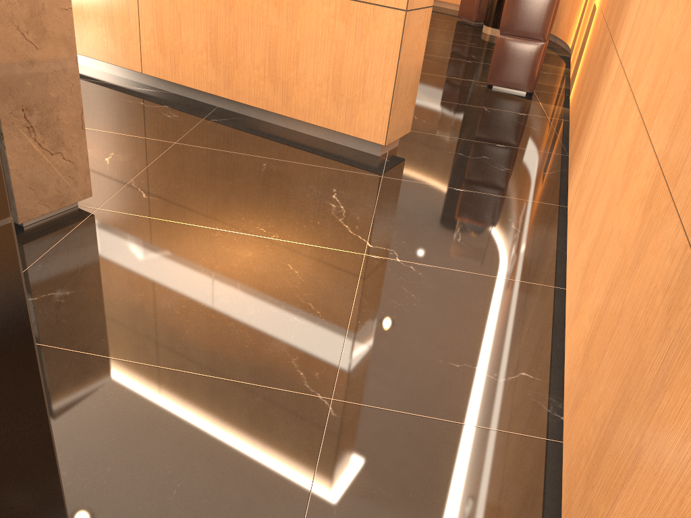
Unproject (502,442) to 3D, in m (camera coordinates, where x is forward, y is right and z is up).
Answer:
(1.92, 0.50, -0.59)

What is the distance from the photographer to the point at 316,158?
3.86 meters

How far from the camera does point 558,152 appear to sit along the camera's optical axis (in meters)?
4.55

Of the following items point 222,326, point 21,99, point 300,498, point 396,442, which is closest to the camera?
point 300,498

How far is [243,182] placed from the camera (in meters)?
3.41

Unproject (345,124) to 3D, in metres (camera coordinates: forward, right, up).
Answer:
(3.99, 0.00, 0.90)

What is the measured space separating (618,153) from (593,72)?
212 cm

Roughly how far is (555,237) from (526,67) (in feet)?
10.4

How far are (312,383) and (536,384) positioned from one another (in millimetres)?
826

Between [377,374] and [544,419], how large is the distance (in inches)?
23.1

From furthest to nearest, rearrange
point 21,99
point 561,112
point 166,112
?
point 561,112
point 166,112
point 21,99

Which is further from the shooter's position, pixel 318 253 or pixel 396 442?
pixel 318 253

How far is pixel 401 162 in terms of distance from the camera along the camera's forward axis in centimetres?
397

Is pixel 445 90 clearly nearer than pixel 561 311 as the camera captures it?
No

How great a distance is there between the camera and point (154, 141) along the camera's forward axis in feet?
12.4

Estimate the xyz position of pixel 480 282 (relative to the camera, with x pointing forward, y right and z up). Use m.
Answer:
(2.76, 0.62, -0.11)

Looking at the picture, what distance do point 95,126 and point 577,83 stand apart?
391 centimetres

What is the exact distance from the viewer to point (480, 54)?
7577mm

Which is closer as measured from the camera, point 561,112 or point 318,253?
point 318,253

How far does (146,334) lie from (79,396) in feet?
1.16

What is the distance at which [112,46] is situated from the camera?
4745 mm

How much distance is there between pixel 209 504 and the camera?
1.61m

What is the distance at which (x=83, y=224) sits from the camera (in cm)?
279
